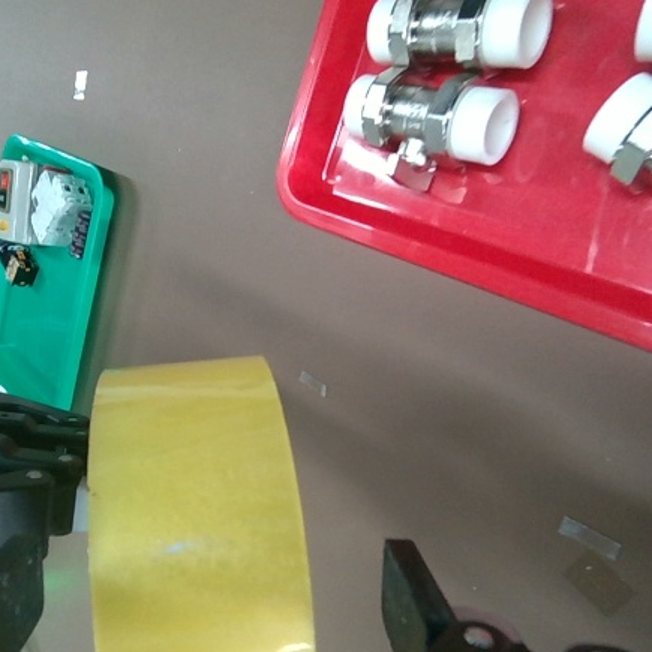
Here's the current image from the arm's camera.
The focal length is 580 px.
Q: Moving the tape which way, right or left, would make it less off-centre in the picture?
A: Right.
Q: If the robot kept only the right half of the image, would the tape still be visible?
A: No.
